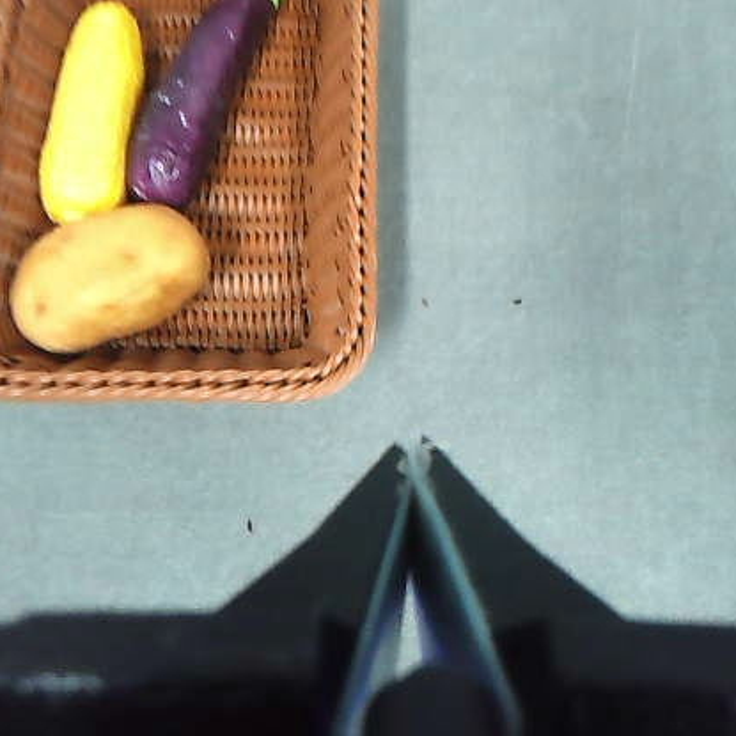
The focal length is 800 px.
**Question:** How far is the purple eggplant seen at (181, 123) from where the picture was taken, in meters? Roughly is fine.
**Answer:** 0.40

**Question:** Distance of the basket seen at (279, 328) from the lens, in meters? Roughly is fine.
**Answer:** 0.43

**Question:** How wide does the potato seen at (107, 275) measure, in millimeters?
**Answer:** 57

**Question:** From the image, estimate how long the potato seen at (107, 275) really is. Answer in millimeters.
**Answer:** 90

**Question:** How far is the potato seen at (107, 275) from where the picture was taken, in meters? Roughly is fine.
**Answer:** 0.36

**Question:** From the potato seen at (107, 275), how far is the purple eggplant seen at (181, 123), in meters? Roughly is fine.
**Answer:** 0.09

